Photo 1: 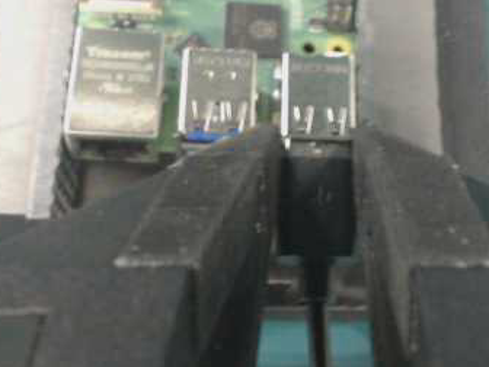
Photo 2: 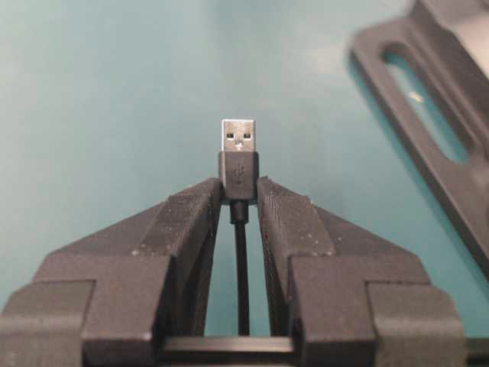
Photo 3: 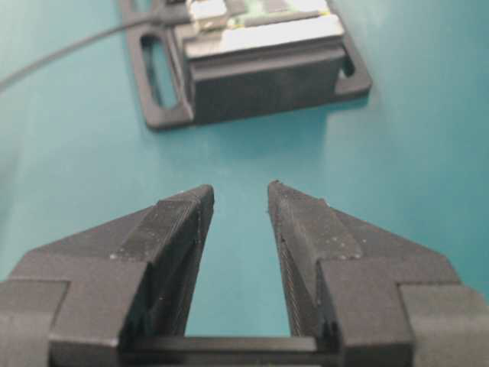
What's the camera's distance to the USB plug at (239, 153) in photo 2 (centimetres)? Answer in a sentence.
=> The USB plug at (239, 153) in photo 2 sits 16.5cm from the camera.
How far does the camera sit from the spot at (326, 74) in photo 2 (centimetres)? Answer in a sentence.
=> The spot at (326, 74) in photo 2 lies at roughly 21.5cm from the camera.
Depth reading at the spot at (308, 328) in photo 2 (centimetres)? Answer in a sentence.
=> The photo places the spot at (308, 328) in photo 2 at a depth of 7.0cm.
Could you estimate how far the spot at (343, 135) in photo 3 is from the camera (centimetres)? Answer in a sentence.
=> From where the picture was taken, the spot at (343, 135) in photo 3 is about 33.0cm away.
